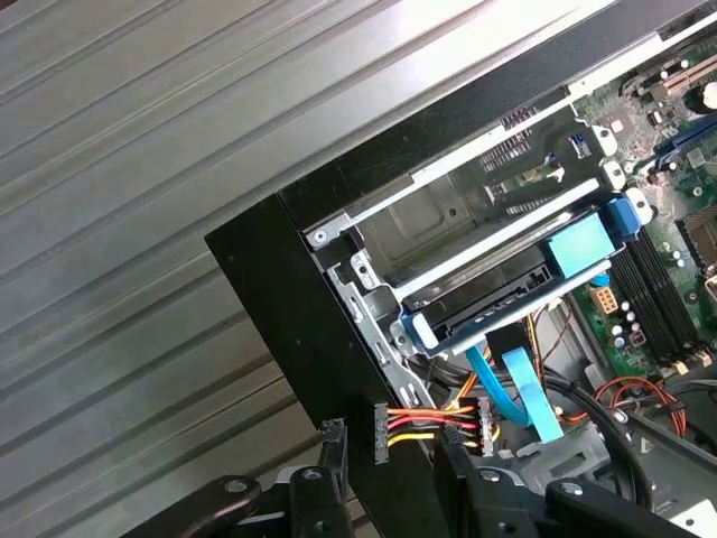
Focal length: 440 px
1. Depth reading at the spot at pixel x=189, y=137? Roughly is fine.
About 0.35 metres
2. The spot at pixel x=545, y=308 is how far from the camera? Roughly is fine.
About 0.35 metres
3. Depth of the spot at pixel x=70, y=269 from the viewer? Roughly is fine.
About 0.36 metres
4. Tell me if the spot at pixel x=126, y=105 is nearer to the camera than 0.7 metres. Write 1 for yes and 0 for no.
1
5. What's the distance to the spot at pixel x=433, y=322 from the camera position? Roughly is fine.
About 0.21 metres
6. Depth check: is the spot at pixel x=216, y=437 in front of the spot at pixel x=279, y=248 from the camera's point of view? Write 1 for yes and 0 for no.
0
